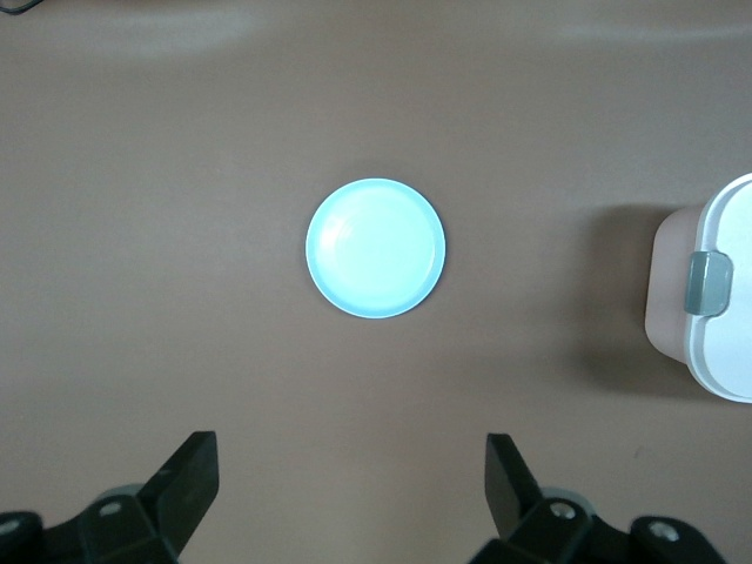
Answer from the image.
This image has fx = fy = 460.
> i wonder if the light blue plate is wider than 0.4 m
no
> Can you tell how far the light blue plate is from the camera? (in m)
0.62
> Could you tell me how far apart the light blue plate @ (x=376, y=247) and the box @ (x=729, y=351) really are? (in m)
0.41
